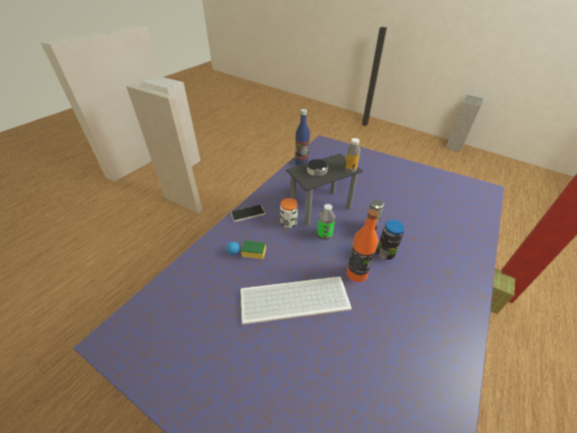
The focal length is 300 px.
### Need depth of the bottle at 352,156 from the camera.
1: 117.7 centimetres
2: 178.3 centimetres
1

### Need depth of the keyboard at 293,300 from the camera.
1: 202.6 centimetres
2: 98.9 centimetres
2

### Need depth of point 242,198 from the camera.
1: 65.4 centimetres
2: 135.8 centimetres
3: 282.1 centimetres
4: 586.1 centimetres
3

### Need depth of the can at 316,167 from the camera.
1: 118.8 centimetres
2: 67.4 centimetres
1

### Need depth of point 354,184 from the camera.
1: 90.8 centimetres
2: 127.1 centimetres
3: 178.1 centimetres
2

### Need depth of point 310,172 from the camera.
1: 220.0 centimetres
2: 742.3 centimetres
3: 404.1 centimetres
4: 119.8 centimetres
4

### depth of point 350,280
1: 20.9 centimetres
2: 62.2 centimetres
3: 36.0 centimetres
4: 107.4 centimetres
4

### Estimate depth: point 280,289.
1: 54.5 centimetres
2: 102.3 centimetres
2

